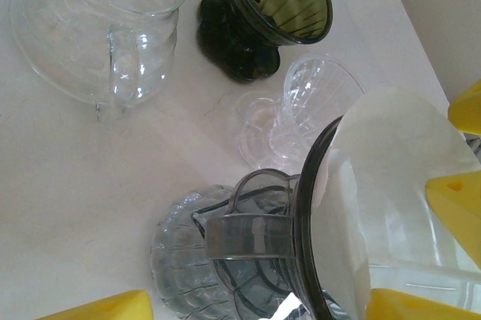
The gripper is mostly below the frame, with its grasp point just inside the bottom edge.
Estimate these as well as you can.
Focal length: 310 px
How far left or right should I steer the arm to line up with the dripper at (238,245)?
Left: 7mm.
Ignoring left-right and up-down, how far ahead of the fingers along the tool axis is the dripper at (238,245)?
Around 15mm.
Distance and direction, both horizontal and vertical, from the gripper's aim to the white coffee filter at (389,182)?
Right: 57mm and up: 16mm.
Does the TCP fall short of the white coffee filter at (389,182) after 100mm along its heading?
Nope.
